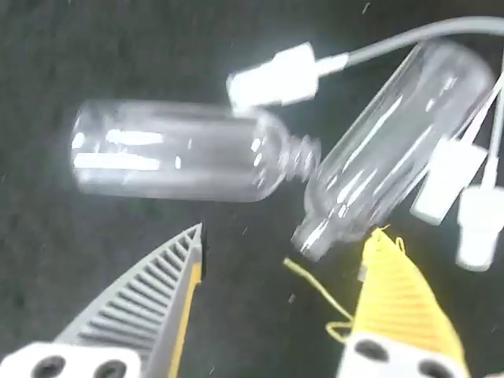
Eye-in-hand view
Q: How wide does the hand have to open to take the slanted bottle at <393, 150>? No need to be exact.
A: ~49 mm.
Q: Measure longest side of the slanted bottle at <393, 150>. No need to be exact.
A: ~141 mm.
